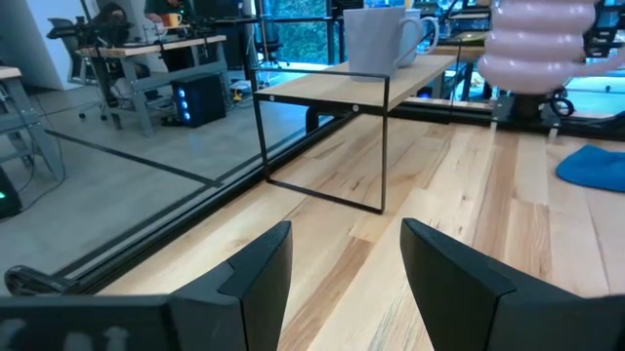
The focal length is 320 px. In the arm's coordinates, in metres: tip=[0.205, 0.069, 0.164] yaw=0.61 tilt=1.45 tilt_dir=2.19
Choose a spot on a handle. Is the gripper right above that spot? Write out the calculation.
Handle: at (408, 19)
Spot straight below the gripper: below the picture
Offset right in the picture: about 0.113 m
Offset up in the picture: about 0.389 m
Picture right, in the arm's axes = (cos(yaw), sin(yaw)) = (cos(0.61), sin(0.61)) = (0.820, 0.573)
Picture up, in the arm's axes = (-sin(yaw), cos(yaw)) = (-0.573, 0.820)
Move = offset right * picture right + offset up * picture up = 0.113 * (0.820, 0.573) + 0.389 * (-0.573, 0.820) = (-0.130, 0.384) m
New position = tip + move = (0.205, 0.069) + (-0.130, 0.384) = (0.075, 0.453) m
Length of the move = sqrt((-0.130)^2 + 0.384^2) = 0.405 m
Lined up (within 0.02 m)? 0.405 >= 0.02, so no
